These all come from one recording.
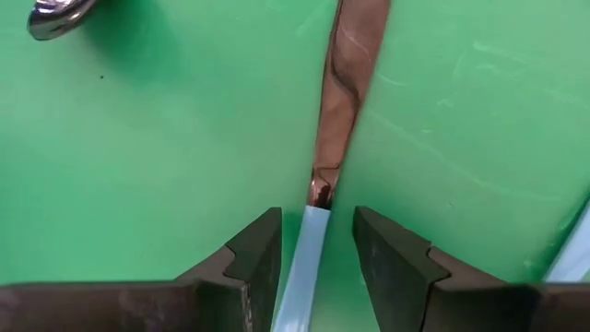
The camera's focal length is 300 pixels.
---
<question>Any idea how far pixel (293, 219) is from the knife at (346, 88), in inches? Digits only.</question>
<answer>2.1</answer>
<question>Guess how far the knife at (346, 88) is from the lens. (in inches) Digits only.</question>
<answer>4.3</answer>
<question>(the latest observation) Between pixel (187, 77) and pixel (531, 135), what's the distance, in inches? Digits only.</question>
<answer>5.1</answer>
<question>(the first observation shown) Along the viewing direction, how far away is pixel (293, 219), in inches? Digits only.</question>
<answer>4.4</answer>
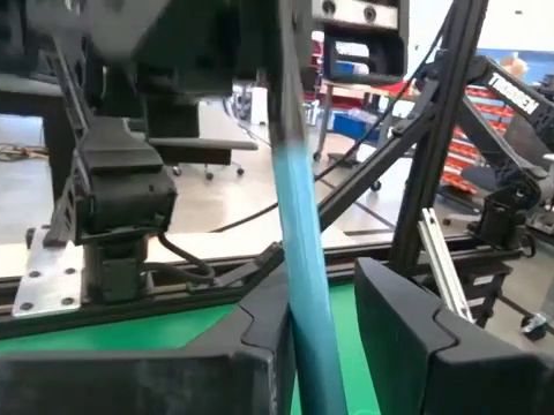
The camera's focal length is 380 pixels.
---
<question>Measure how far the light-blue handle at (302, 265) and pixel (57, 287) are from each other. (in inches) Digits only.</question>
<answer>14.2</answer>
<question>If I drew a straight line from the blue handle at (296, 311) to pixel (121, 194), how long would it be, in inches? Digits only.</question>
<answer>10.9</answer>
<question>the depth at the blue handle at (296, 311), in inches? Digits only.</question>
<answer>3.0</answer>
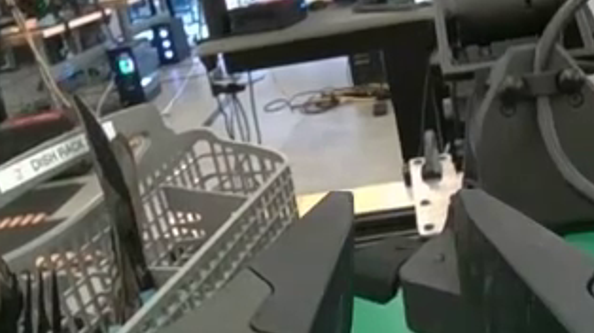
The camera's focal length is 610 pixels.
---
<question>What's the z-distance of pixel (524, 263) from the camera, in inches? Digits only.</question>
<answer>3.0</answer>
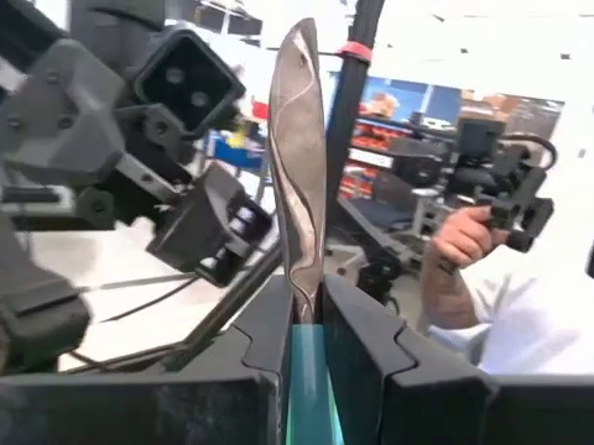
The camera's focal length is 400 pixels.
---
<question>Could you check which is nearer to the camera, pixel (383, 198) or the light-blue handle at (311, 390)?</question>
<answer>light-blue handle at (311, 390)</answer>
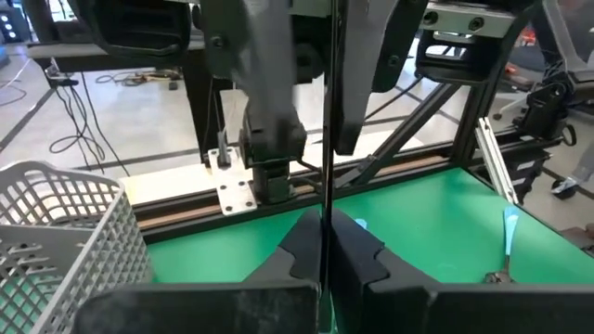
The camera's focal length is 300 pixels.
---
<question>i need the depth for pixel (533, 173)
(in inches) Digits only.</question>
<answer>25.2</answer>
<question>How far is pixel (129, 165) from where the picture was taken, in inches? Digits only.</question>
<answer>77.7</answer>
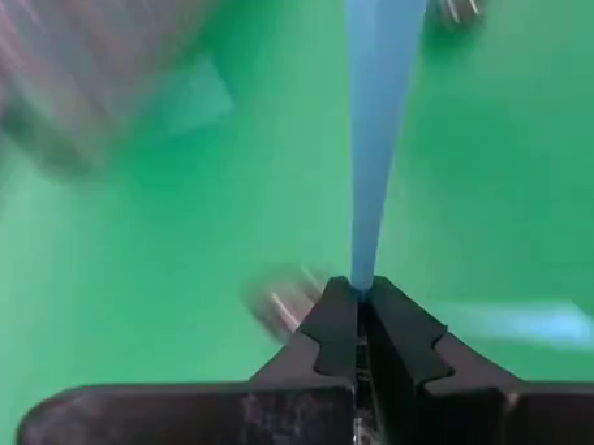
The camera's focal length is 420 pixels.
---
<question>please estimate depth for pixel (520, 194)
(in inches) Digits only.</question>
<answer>10.7</answer>
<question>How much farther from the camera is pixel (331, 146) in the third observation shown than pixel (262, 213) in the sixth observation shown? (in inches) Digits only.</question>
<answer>116.2</answer>
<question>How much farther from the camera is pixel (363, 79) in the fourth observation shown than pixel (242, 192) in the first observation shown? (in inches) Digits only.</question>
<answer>16.0</answer>
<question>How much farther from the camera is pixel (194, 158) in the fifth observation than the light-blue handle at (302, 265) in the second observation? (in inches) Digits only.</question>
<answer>77.8</answer>
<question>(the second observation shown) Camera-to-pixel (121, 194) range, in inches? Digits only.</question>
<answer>12.5</answer>
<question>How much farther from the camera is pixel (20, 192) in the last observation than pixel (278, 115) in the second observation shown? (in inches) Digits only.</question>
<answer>10.4</answer>
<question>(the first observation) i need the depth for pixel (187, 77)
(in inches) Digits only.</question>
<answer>4.9</answer>
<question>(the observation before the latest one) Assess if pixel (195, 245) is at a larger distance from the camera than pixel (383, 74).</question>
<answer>Yes.</answer>
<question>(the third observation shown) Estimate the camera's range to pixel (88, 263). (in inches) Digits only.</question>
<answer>16.8</answer>
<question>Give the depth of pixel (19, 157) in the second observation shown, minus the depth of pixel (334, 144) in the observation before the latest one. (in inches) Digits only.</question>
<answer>119.0</answer>
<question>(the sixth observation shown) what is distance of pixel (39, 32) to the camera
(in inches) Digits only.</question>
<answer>12.0</answer>
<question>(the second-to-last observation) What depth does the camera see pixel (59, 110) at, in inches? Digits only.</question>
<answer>105.0</answer>
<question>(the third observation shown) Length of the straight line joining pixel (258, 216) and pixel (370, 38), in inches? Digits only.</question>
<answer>26.1</answer>
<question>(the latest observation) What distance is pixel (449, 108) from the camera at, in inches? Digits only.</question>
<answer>12.0</answer>
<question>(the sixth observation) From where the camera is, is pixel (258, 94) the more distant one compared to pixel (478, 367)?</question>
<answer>Yes.</answer>
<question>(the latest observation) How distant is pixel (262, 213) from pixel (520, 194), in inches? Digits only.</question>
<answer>6.9</answer>
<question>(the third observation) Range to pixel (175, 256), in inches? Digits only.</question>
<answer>19.6</answer>
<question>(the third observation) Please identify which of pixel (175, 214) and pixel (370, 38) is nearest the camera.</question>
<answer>pixel (175, 214)</answer>
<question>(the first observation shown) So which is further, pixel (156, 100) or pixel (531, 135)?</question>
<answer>pixel (156, 100)</answer>
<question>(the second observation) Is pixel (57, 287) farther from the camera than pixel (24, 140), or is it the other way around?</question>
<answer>pixel (24, 140)</answer>
